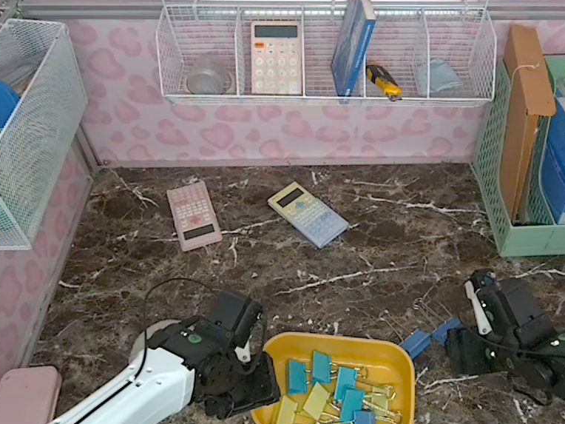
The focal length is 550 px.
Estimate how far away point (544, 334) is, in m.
0.687
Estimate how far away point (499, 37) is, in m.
0.992
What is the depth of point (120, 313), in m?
1.004
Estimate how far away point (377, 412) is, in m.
0.859
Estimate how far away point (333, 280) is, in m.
1.039
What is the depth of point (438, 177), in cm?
120.9
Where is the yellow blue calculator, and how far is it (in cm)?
(321, 223), 110.7 cm
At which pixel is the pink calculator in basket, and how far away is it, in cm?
(276, 61), 96.0 cm
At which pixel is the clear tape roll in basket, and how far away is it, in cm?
(200, 81), 98.3 cm
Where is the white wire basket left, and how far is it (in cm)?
(3, 203), 74.3 cm
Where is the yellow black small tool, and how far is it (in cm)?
(380, 76), 96.9 cm
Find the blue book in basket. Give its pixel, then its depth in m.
(353, 41), 0.893 m
